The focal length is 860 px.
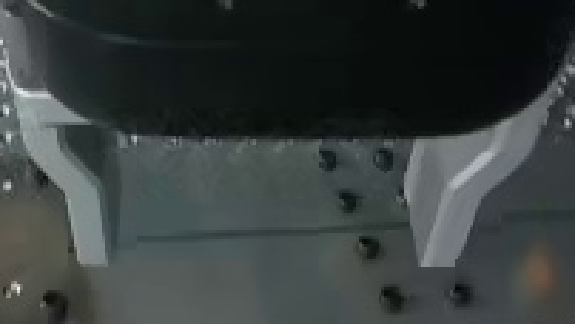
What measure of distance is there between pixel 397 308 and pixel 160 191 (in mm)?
116

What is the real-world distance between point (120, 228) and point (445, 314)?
14.1cm

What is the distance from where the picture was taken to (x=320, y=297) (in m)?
0.36

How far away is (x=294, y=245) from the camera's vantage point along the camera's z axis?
378 millimetres

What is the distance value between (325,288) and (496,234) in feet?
0.31

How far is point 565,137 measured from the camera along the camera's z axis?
48.3 cm

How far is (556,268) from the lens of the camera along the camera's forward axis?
0.40 meters

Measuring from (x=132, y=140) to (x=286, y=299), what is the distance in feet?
0.38

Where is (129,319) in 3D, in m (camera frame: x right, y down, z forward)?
(-0.061, 0.061, 0.329)

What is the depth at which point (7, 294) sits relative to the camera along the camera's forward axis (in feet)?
1.05

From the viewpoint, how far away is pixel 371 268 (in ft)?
1.24

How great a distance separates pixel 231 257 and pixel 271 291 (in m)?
0.02

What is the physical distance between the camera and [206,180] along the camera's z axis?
0.40 meters

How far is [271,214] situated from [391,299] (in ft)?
0.22

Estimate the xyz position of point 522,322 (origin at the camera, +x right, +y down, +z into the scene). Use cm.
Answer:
(9.8, 6.8, 37.1)

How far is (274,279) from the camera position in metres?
0.36

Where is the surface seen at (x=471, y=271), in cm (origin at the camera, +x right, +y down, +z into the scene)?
(8.0, 4.8, 38.8)

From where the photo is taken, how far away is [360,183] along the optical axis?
420 mm
